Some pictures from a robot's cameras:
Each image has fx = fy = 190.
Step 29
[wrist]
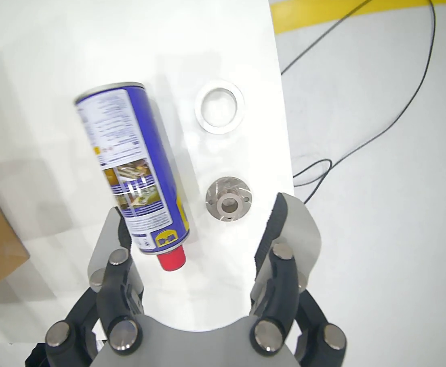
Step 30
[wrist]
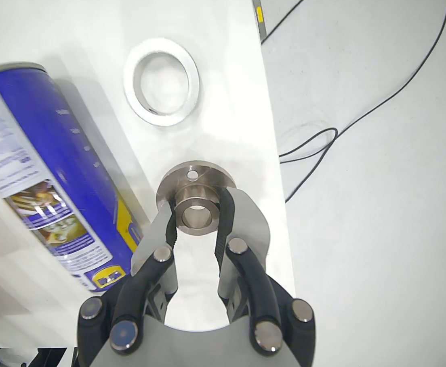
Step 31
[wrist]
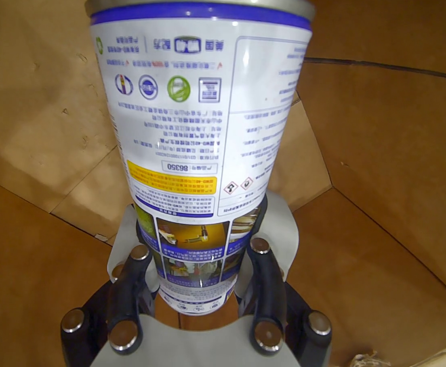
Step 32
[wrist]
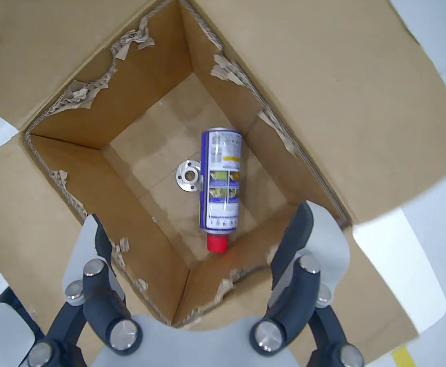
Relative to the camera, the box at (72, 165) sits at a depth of 0.246 m.
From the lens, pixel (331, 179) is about 0.196 m away.
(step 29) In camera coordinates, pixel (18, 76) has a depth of 0.201 m.
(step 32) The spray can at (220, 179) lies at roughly 0.296 m from the camera.
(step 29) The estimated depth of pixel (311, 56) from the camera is 0.722 m.
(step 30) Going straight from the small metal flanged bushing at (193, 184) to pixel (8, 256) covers 0.286 m.
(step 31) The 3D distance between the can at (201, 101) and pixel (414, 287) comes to 0.187 m.
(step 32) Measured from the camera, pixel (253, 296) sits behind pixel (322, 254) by 0.123 m.
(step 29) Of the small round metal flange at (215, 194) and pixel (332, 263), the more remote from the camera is pixel (332, 263).
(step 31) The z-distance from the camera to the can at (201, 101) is 0.047 m.
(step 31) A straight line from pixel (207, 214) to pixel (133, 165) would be 0.030 m long.
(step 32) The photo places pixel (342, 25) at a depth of 0.174 m.
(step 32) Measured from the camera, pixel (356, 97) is 0.182 m away.
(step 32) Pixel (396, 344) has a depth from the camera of 0.181 m.
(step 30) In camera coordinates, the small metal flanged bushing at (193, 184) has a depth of 0.124 m.
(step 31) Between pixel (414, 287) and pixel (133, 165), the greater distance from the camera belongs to pixel (414, 287).
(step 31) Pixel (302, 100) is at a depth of 0.157 m.
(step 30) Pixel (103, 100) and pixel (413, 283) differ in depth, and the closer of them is pixel (103, 100).
